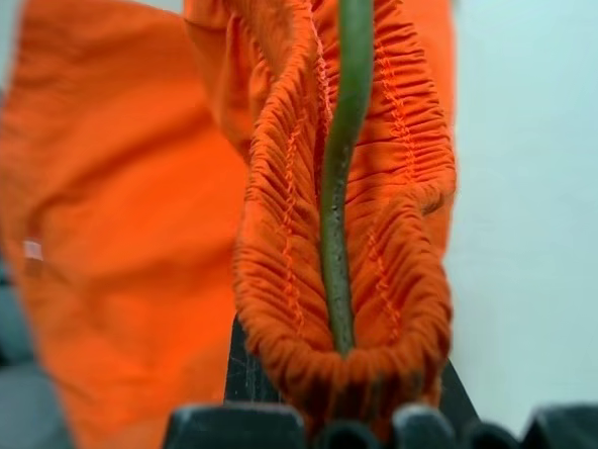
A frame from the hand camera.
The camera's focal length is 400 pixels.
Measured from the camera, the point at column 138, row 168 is 21.5 centimeters away.
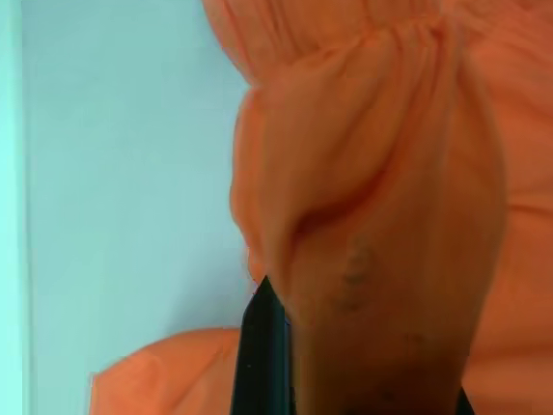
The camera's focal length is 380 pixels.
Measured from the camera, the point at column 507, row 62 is 18.4 centimeters away.
